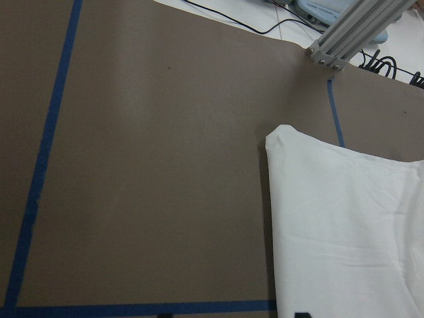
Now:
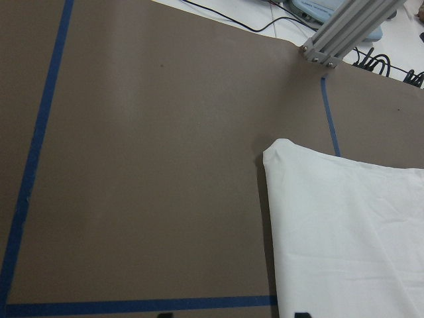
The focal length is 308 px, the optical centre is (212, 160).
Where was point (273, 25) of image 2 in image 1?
[279, 27]
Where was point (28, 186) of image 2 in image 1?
[38, 188]
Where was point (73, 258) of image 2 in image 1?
[82, 260]
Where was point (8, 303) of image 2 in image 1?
[17, 305]
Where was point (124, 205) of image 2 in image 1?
[132, 207]
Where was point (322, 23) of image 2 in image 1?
[328, 25]
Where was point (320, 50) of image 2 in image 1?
[326, 52]
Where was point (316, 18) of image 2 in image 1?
[321, 20]
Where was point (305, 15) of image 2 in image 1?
[310, 17]
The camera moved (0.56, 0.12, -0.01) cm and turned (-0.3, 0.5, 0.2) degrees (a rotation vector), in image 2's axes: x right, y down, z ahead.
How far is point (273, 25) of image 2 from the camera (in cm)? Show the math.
Same point in image 1: (279, 27)
Lens distortion: small
With the camera's turn undone = (279, 27) rotated by (0.3, -0.5, -0.2) degrees = (276, 25)
Shift in x = 276 − 273 = 3 px, too small to triangulate
Estimated depth ≈ 71.8 cm
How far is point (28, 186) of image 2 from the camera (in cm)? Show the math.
Same point in image 1: (38, 188)
Lens distortion: small
With the camera's turn undone = (38, 188) rotated by (0.3, -0.5, -0.2) degrees = (35, 187)
Shift in x = 35 − 28 = 7 px, too small to triangulate
Estimated depth ≈ 28.3 cm
